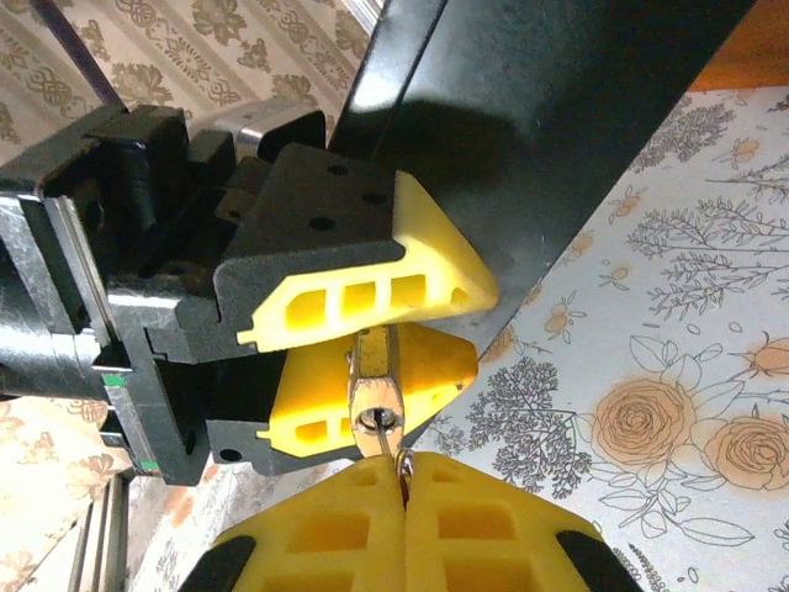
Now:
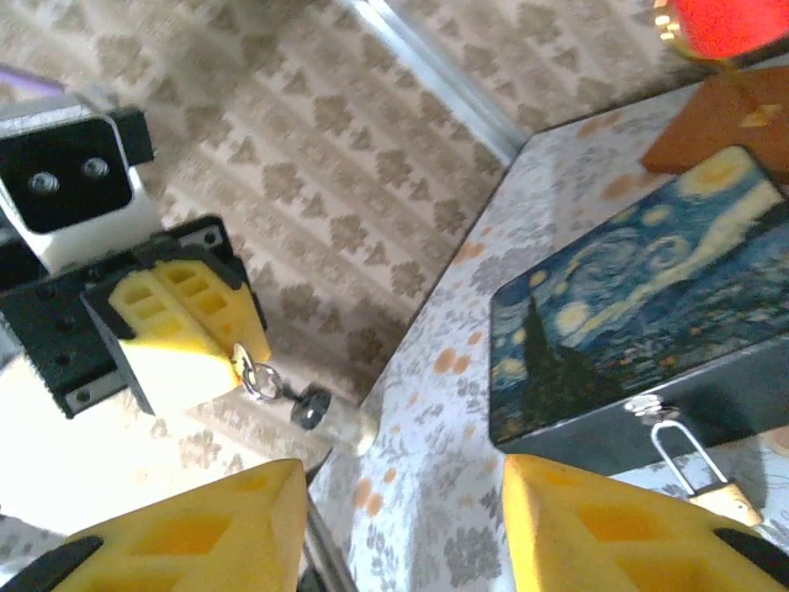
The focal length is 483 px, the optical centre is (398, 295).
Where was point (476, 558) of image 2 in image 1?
out of view
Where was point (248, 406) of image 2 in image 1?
hidden
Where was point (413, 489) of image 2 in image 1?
[226, 495]
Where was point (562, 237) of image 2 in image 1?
hidden
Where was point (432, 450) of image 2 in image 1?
hidden
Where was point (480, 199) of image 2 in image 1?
hidden
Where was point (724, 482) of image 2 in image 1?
hidden
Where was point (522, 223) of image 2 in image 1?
hidden
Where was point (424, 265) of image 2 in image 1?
hidden
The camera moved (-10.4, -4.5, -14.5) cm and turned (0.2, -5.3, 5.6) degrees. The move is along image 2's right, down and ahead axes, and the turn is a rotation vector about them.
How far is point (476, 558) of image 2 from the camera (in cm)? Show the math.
Same point in image 1: out of view, so can't triangulate
Estimated depth ~ 42.7 cm
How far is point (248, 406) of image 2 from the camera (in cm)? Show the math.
Same point in image 1: hidden, so can't triangulate
Estimated depth ~ 77.7 cm
